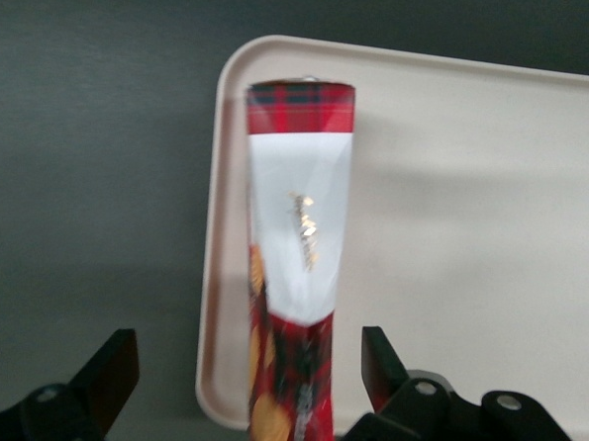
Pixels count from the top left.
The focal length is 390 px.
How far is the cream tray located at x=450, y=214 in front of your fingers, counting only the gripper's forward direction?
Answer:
10.3 centimeters
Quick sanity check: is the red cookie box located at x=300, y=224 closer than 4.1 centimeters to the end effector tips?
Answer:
no
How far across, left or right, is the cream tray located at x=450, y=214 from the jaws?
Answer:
13.3 centimeters right
